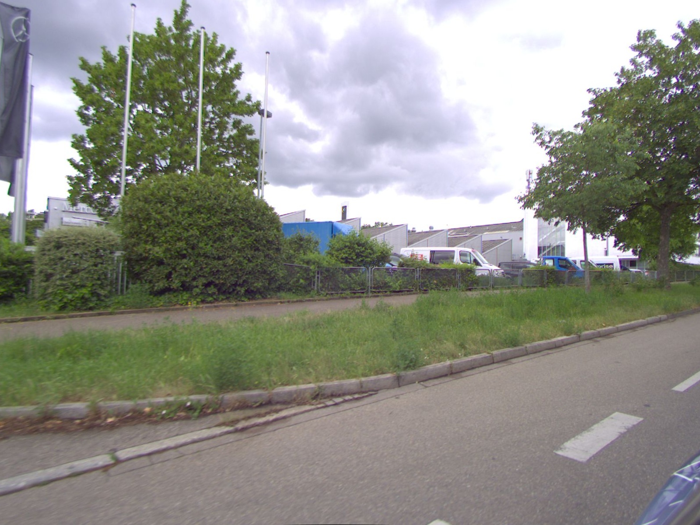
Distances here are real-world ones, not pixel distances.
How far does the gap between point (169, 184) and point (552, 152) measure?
11.8 meters

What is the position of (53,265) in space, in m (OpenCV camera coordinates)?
(-6.17, 0.07, 8.85)

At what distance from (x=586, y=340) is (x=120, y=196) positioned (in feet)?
36.1

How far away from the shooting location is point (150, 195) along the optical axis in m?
10.2

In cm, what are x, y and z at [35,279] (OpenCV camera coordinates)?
(-664, 35, 898)

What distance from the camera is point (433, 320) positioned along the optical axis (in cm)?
734

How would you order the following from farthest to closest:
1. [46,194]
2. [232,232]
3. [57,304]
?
[46,194] → [232,232] → [57,304]

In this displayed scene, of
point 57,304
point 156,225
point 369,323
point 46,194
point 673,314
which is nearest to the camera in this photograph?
point 369,323

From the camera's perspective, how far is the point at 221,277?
36.1 ft

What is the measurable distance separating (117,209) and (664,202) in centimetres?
2219

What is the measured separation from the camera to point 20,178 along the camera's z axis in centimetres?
1459

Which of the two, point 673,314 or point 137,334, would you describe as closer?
point 137,334

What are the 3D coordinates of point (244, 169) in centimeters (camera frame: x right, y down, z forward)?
(-472, -400, 1926)

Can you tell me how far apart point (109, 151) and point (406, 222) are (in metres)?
51.1

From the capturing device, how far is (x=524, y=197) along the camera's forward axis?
1421cm

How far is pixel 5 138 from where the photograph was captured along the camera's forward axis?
11.9 meters

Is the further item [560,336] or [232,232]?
[232,232]

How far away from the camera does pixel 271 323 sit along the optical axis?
7613 millimetres

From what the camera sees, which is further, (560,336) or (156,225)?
(156,225)

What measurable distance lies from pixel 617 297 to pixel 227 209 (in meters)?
11.9

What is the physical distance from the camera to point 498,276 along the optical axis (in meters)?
19.8

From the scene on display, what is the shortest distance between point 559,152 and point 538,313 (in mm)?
6428

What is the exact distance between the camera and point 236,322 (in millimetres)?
7232
